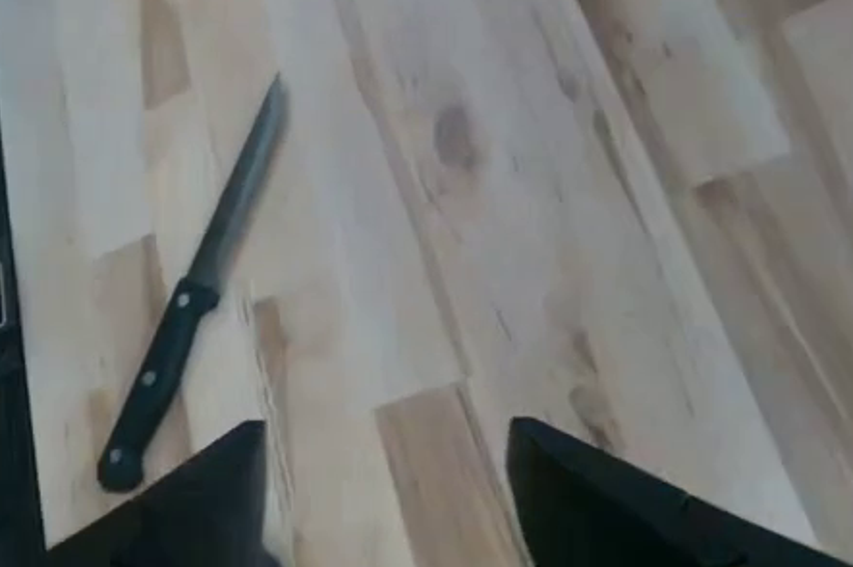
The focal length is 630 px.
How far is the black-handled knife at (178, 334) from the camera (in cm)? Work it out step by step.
True size ≈ 20.9 cm
Opposite edges: (112, 490), (283, 91)
Apparent size = √((283 - 112)² + (490 - 91)²) = 434 px
Distance from the camera = focal length · true size / apparent size = 630 · 20.9 / 434 = 30.3 cm
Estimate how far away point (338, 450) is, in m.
0.265
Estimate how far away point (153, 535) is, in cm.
6.5
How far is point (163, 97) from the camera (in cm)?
33.5
